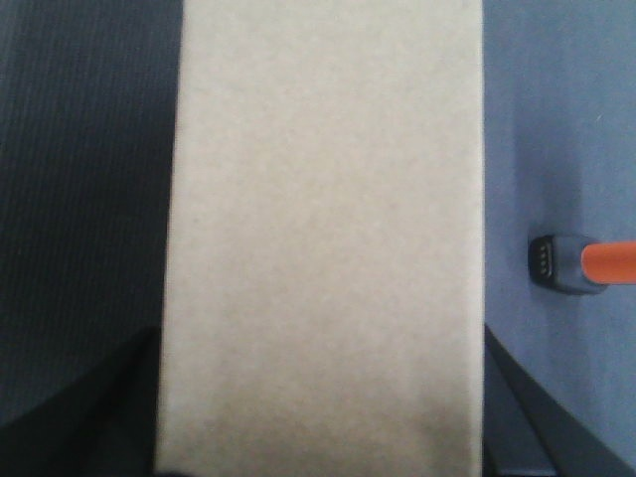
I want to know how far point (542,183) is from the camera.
Approx. 36.1 centimeters
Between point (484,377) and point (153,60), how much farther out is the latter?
Approx. 11.7 centimeters
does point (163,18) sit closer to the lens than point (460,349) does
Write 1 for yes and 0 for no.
0
